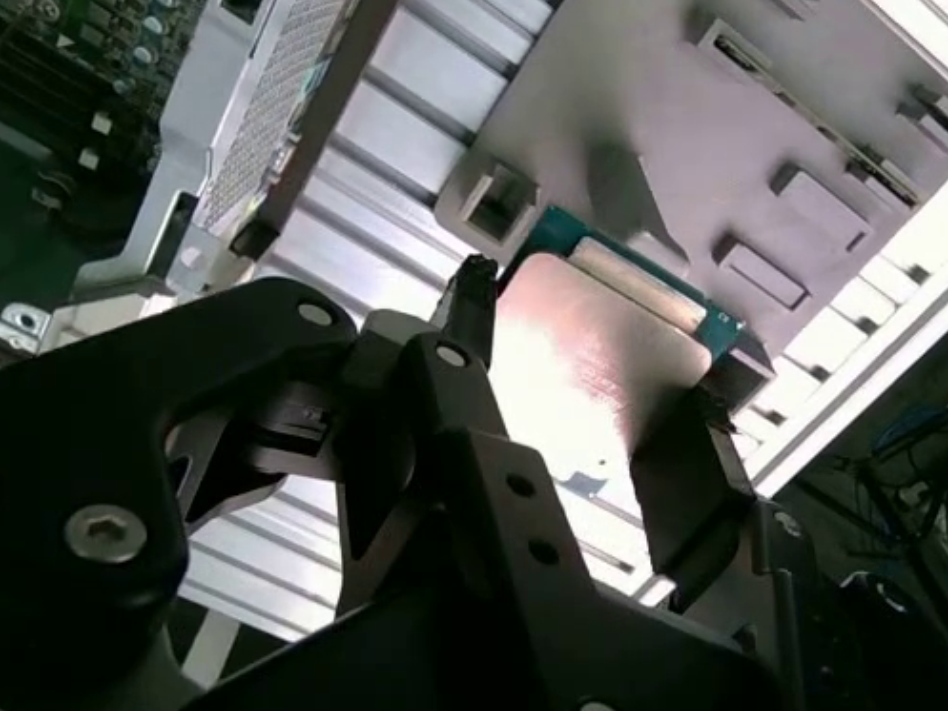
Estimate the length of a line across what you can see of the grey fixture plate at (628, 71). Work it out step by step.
True size ≈ 21.4 cm
Edge pixels: (542, 38), (876, 252)
Apparent size = √((876 − 542)² + (252 − 38)²) = 397 px
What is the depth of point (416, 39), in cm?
37.0
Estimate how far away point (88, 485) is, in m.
0.066
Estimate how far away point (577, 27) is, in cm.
36.2
